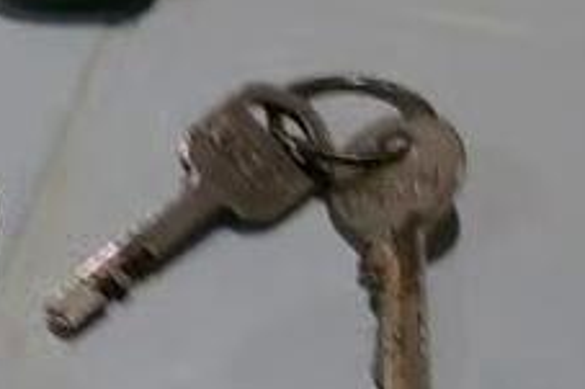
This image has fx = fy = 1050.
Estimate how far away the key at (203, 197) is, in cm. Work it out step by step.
True span ≈ 5.2 cm
Edge pixels: (47, 315), (315, 114)
Span in pixels = √((315 - 47)² + (315 - 114)²) = 335 px
Distance from the camera = focal length × true span / span in pixels = 1050 × 5.2 / 335 = 16.3 cm
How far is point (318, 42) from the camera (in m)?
0.19
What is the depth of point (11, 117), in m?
0.17
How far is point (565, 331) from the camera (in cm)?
14.2
